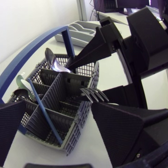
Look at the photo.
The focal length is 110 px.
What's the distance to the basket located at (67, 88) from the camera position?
26.9 cm
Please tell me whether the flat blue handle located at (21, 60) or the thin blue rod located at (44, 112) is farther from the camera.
the thin blue rod
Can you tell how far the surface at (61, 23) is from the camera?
94.3 cm
